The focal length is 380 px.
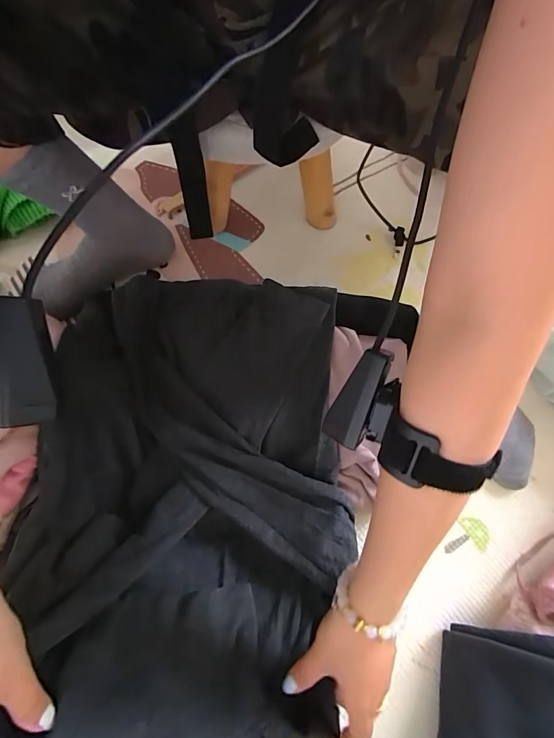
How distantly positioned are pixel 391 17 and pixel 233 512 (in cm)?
44.3

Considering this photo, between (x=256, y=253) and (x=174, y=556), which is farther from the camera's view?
(x=256, y=253)

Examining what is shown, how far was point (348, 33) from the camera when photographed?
0.311 metres

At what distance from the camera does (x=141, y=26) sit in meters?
0.330

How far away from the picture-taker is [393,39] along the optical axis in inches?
11.34

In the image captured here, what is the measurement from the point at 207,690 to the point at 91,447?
0.739 ft

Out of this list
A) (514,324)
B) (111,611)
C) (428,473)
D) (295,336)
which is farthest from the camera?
(295,336)

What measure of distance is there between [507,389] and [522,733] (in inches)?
12.44

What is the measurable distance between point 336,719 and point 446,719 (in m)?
0.096

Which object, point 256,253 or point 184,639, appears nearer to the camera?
point 184,639

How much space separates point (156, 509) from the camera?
1.213ft

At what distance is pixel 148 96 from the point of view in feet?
1.207

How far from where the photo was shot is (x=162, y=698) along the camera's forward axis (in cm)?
29.3

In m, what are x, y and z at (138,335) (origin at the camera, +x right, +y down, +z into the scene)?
(-0.153, -0.038, 0.427)

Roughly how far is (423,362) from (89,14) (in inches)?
15.02

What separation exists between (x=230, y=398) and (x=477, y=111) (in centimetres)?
32.7

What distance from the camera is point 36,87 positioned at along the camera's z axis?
1.007ft

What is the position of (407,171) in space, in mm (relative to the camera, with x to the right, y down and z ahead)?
(222, -335, 631)

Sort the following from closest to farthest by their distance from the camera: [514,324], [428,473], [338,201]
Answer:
[514,324] → [428,473] → [338,201]

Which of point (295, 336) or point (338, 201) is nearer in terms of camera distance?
point (295, 336)

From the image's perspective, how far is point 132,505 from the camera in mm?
386

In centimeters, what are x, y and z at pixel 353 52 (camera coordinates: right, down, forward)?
(6.7, -27.3, 32.1)

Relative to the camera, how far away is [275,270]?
0.623 metres
